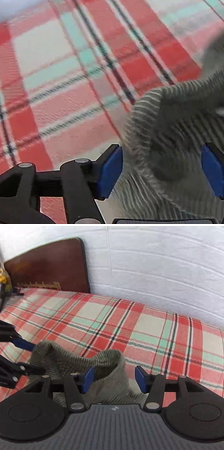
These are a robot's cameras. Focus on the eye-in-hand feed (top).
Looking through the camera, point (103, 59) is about 31.3 cm away.
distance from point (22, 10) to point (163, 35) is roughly 26.6 cm
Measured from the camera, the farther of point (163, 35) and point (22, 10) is point (22, 10).
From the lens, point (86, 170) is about 10.4 cm away.
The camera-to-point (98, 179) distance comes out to 9.9 cm.
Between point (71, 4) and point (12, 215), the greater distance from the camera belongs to point (71, 4).
